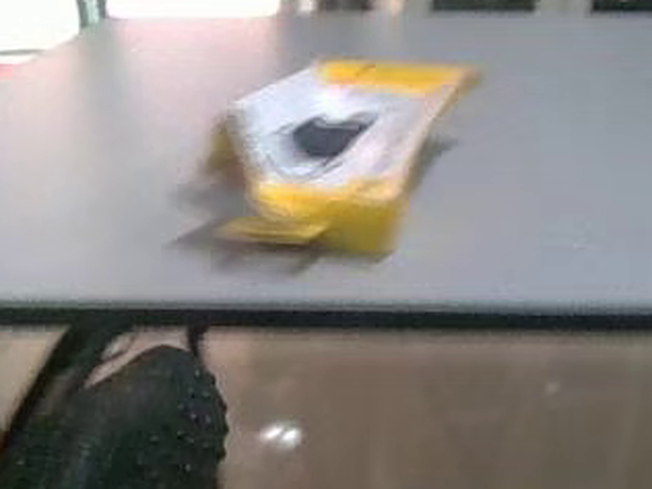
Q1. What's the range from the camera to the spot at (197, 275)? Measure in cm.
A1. The depth is 38.3cm.

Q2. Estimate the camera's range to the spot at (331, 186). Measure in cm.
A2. Roughly 39.4cm.

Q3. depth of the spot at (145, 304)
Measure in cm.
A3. 36.3cm, roughly.

